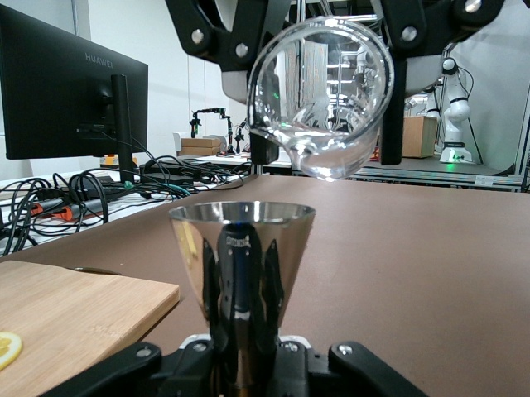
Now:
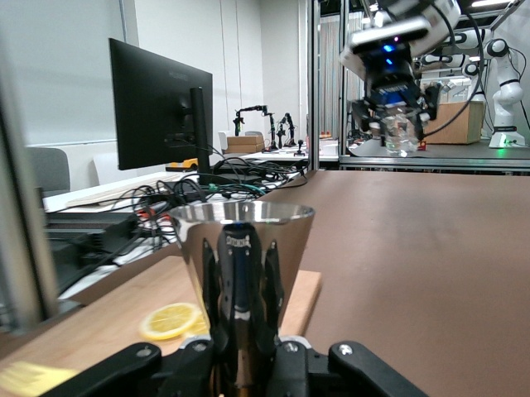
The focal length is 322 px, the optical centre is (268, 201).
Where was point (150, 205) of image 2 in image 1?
[41, 201]
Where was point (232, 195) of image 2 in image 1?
[152, 195]
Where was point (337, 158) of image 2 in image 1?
[289, 164]
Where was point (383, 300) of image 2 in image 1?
hidden
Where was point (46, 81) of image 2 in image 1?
out of view
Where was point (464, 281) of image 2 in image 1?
[352, 299]
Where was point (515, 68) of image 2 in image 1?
[463, 86]
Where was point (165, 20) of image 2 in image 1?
[123, 13]
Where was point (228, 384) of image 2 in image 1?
on the gripper
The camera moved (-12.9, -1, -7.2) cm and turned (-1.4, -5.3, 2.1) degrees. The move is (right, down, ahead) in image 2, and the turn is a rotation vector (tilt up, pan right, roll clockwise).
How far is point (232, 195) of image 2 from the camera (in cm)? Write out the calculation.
Same point in image 1: (152, 195)
Lens distortion: small
With the camera's turn undone = (152, 195) rotated by (1.4, 5.3, -2.1) degrees = (184, 191)
Disparity in x = 184 − 232 = -48 px
Pixels from centre = 184 − 268 = -84 px
Depth = (focal length × move right − pixels from centre × move ahead) / disparity = (322 × (-12.9) − (-84) × (-7.2)) / (-48) = (-4153.8 − 604.8) / (-48) = -4758.6 / (-48) = 99.1 cm
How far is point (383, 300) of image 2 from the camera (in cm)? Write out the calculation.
Same point in image 1: hidden, so can't triangulate
Depth by eye ≈ 38.2 cm
